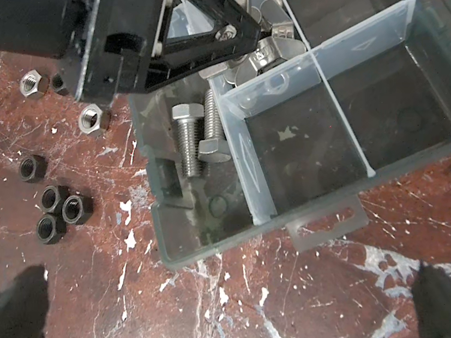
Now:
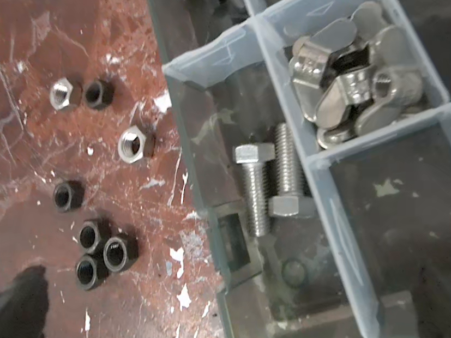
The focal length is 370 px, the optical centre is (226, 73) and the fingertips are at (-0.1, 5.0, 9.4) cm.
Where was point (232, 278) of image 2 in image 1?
[165, 200]
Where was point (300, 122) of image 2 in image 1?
[221, 85]
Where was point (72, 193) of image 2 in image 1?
[36, 164]
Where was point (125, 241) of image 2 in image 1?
[82, 198]
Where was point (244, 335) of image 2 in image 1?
[173, 242]
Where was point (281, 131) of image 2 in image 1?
[208, 95]
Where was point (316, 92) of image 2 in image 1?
[232, 60]
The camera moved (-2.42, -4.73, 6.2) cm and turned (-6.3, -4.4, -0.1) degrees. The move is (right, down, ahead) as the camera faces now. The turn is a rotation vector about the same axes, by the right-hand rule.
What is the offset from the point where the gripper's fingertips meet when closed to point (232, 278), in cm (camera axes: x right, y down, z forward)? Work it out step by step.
In image 1: (165, 200)
Lens distortion: small
Without the rotation = (165, 200) rotated by (6.3, 4.4, 0.1) degrees = (195, 155)
Parallax in y = 155 - 278 = -123 px
Pixels from centre = 155 - 73 = 82 px
Depth = (focal length * move down - pixels from centre * move ahead) / parallax = (370 * (-4.73) - 82 * 6.2) / (-123) = (-1750.1 - 508.4) / (-123) = -2258.5 / (-123) = 18.4 cm
Right of the camera: about 0.3 cm
Down from the camera: about 9.6 cm
Offset = (right, down, depth) - fingertips = (0.3, 9.6, 18.4) - (-0.1, 5.0, 9.4) = (0.4, 4.6, 9.0) cm
Would closing now pinch that exact spot? no
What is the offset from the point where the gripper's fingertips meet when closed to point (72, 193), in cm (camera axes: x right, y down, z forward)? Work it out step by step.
In image 1: (36, 164)
Lens distortion: small
Without the rotation = (36, 164) rotated by (6.3, 4.4, 0.1) degrees = (74, 119)
Parallax in y = 119 - 193 = -74 px
Pixels from centre = 119 - 73 = 46 px
Depth = (focal length * move down - pixels from centre * move ahead) / parallax = (370 * (-4.73) - 46 * 6.2) / (-74) = (-1750.1 - 285.2) / (-74) = -2035.3 / (-74) = 27.5 cm
Right of the camera: about -11.4 cm
Down from the camera: about 8.4 cm
Offset = (right, down, depth) - fingertips = (-11.4, 8.4, 27.5) - (-0.1, 5.0, 9.4) = (-11.3, 3.4, 18.1) cm
Would closing now pinch that exact spot? no
